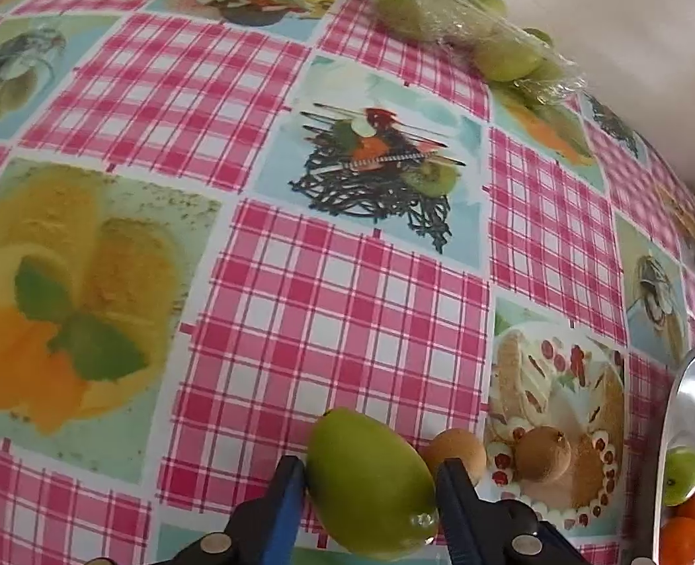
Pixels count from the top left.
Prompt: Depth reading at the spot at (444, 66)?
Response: ~262 millimeters

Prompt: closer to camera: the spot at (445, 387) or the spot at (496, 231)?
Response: The spot at (445, 387)

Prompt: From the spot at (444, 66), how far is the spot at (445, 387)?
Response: ~229 millimeters

